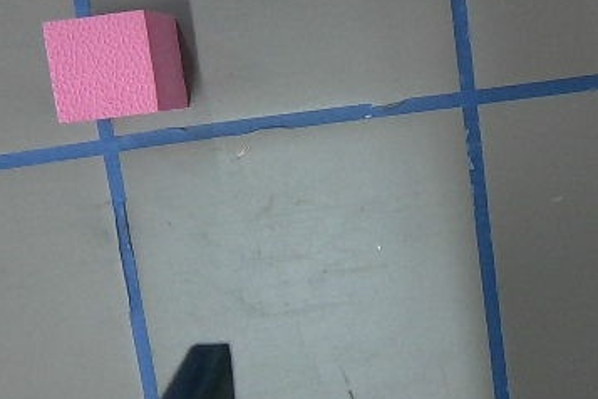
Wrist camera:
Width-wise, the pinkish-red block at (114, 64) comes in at 3.0 in.
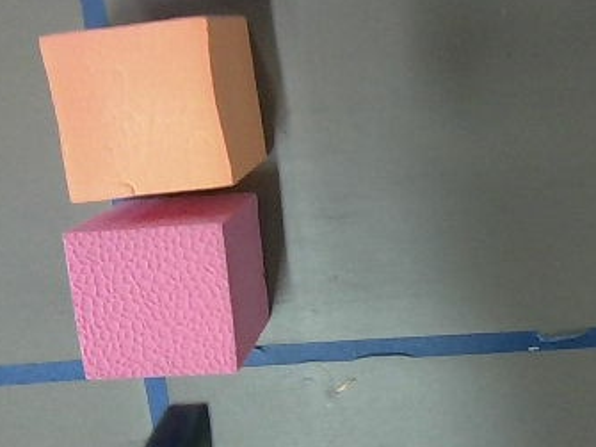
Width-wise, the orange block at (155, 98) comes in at 3.0 in.
